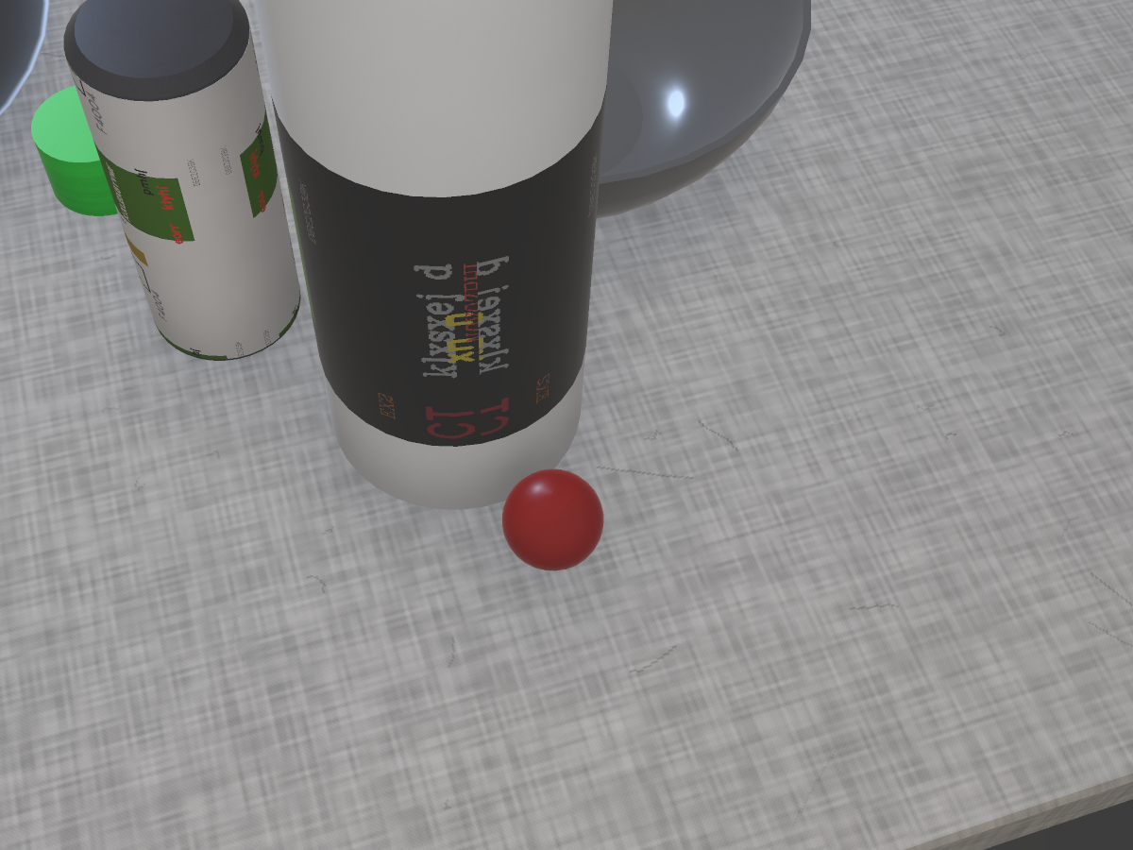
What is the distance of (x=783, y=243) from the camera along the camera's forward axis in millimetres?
555

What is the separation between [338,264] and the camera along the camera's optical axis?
1.288 feet

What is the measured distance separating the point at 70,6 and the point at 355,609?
0.313m

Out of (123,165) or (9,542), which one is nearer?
(123,165)

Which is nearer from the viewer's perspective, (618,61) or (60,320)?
(60,320)

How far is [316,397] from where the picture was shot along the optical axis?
0.509m

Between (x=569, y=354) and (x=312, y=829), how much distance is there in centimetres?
16.1

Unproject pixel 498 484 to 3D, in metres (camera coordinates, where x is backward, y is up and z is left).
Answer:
(-0.478, -0.019, 0.023)

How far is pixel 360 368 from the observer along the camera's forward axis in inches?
16.96

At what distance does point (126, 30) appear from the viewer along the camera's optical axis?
1.359ft

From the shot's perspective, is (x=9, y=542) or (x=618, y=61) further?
(x=618, y=61)

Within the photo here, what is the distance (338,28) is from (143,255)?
18.1 cm

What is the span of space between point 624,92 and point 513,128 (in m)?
0.259

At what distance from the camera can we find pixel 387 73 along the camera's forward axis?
0.323 metres

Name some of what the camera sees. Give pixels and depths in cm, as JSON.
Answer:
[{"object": "ball", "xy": [552, 519], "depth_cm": 45.0}]

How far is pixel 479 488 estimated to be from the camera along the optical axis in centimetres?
47.6

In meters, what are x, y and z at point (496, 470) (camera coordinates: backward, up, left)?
(-0.470, -0.015, 0.023)

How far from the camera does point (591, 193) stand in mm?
397
